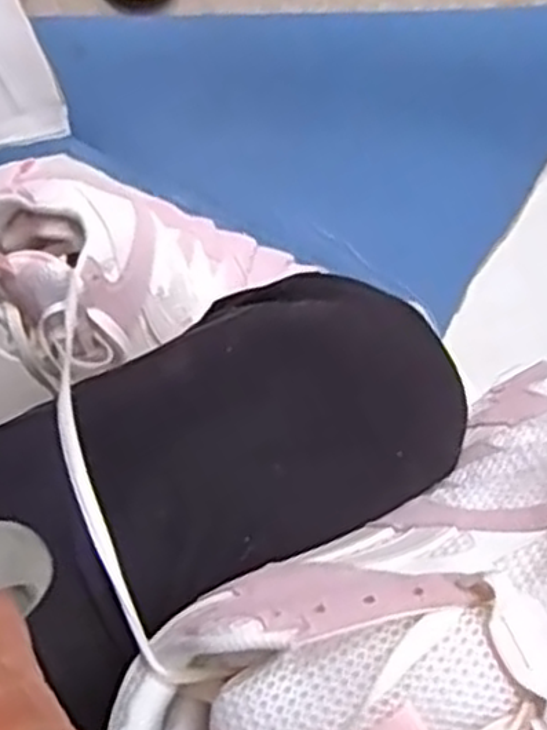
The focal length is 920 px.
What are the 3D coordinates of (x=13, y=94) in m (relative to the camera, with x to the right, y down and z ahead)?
(-0.255, -0.266, 0.923)

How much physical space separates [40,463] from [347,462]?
0.12 meters

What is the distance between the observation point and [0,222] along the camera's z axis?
62.4cm

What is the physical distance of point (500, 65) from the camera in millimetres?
855

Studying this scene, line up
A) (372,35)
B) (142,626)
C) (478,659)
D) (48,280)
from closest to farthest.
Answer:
(478,659), (142,626), (48,280), (372,35)

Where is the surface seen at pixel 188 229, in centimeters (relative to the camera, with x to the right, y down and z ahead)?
(-6.2, -9.9, 67.9)

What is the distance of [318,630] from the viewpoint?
0.978 ft

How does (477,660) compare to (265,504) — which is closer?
(477,660)

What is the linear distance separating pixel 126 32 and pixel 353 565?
0.73 meters

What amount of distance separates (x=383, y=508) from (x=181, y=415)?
88 millimetres

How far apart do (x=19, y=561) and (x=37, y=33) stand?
86.3cm

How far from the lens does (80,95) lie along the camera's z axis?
90.4 centimetres

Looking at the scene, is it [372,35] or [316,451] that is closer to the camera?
[316,451]

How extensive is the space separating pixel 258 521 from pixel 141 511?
0.142ft

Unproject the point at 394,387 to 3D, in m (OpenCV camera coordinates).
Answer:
(0.046, 0.009, 0.347)

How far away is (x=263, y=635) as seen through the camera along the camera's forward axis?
0.30 metres

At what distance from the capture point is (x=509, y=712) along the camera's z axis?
299 mm

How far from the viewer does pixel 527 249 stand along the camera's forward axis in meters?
0.90

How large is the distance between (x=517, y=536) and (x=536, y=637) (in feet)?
0.13

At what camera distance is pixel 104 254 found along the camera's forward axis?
593 mm

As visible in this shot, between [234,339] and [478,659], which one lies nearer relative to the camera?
[478,659]

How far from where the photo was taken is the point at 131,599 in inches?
13.27

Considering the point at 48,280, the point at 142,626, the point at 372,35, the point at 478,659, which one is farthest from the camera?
the point at 372,35
